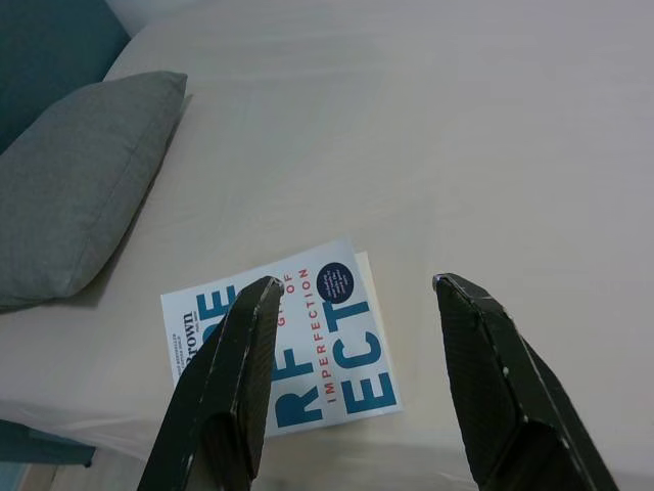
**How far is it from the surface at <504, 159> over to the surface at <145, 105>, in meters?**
0.491 m

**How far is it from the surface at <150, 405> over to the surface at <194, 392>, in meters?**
0.395 m

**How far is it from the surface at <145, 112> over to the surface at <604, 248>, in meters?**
0.589 m

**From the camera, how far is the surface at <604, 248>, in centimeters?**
35.8 cm

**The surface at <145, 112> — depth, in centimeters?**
59.1 cm

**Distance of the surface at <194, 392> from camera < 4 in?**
yes

